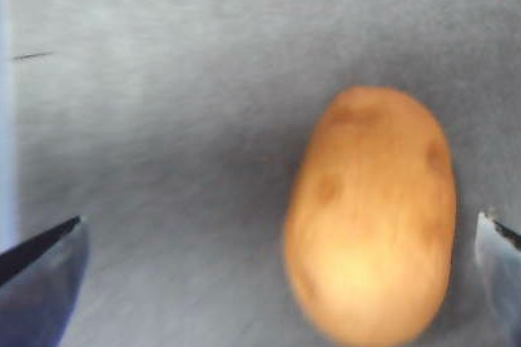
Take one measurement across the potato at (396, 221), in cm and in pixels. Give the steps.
Actual span: about 5.7 cm
Edge pixels: (290, 209), (454, 229)
Apparent span = sqrt((454 - 290)^2 + (229 - 209)^2) = 165 px
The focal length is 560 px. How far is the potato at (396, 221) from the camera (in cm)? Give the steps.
Distance = focal length * actual span / apparent span = 560 * 5.7 / 165 = 19.3 cm
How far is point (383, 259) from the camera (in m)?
0.183
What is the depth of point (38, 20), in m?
0.273
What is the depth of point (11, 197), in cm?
24.5
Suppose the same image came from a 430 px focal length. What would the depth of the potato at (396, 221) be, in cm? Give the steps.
Distance = focal length * actual span / apparent span = 430 * 5.7 / 165 = 14.9 cm
